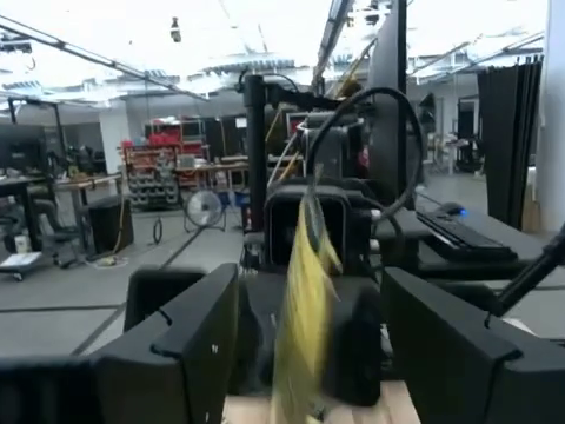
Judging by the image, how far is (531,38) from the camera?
4.691 meters

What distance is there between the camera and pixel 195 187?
548.8cm

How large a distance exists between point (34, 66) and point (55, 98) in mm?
444

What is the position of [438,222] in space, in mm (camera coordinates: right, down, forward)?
(468, 30, 1145)

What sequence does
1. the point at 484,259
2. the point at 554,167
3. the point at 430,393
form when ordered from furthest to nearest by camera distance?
the point at 554,167, the point at 484,259, the point at 430,393

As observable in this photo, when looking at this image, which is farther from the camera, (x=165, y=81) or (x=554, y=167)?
(x=165, y=81)

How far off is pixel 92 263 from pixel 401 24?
13.405ft

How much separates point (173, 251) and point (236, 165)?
1.630m

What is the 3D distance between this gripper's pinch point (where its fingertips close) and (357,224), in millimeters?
108

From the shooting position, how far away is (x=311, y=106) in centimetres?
105.3

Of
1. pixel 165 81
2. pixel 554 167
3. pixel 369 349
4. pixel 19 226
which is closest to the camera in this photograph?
pixel 369 349

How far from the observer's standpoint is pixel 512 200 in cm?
344.8

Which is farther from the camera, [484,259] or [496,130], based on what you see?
[496,130]

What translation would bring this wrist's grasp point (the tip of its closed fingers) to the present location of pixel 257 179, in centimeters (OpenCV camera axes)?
(-7.5, -10.4, 88.3)

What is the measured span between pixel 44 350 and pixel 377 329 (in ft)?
9.419

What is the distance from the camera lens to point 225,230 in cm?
493.5

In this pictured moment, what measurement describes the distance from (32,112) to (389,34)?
562.7 centimetres

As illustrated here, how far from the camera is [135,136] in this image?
542.4 centimetres

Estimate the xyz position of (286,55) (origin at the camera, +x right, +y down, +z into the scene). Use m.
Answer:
(0.054, -2.092, 5.124)

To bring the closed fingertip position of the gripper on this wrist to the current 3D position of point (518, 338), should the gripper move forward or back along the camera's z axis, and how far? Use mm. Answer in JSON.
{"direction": "back", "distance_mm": 43}

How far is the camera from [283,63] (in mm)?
5214

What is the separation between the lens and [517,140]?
130.07 inches

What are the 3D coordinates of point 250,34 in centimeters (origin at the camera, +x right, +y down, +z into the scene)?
(-43.0, -234.4, 504.5)

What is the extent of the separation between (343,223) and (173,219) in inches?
219.63

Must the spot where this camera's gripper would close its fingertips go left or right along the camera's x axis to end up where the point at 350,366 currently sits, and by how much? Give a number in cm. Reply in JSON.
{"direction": "right", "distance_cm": 2.0}

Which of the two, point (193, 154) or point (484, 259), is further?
point (193, 154)

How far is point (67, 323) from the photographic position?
2759mm
